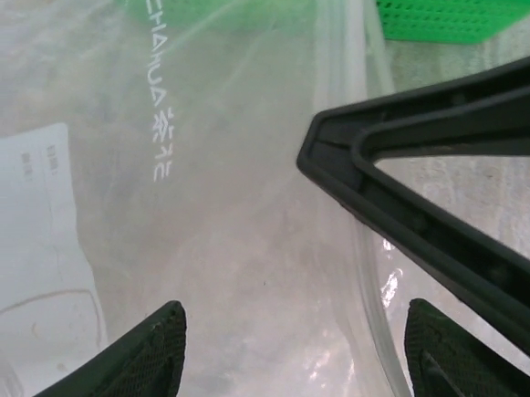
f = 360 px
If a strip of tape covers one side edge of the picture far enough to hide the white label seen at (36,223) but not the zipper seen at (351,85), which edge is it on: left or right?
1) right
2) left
2
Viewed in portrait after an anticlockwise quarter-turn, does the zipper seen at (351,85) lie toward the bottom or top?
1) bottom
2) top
2
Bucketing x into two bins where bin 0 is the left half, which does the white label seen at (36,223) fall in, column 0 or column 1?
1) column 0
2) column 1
1
